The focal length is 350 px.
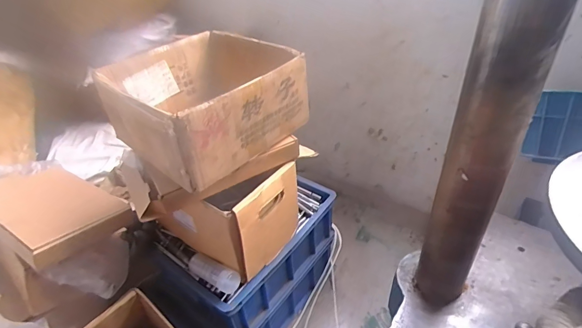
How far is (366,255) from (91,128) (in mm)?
1026

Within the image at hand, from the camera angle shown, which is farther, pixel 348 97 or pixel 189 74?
pixel 348 97

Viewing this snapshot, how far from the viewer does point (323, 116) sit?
1189 mm

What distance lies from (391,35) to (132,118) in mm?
685

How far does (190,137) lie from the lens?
49.8 cm

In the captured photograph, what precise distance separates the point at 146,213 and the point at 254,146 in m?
0.208

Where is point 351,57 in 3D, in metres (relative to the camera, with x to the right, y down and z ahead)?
(0.178, -0.312, 1.032)

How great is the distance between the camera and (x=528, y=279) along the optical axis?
20.04 inches

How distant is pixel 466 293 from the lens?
49.6 centimetres

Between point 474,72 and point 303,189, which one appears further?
point 303,189

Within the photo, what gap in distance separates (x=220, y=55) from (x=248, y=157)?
31.5 centimetres

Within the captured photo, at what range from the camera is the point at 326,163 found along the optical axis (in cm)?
128.9

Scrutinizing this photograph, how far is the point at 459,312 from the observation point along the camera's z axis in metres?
0.478

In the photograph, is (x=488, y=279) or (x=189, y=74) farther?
(x=189, y=74)

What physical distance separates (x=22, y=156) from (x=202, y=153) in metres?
0.848

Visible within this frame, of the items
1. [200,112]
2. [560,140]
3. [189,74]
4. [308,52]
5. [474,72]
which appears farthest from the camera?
[308,52]

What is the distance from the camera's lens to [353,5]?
966 mm

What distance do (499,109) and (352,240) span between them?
86.5 centimetres

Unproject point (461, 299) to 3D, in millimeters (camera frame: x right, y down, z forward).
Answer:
(237, 188, 490)

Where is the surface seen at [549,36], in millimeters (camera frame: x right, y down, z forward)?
(198, -97, 269)

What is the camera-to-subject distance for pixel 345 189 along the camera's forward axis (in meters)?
1.309

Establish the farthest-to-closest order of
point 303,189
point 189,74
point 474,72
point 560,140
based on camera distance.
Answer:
1. point 303,189
2. point 189,74
3. point 560,140
4. point 474,72

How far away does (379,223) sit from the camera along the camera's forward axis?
1.174 metres
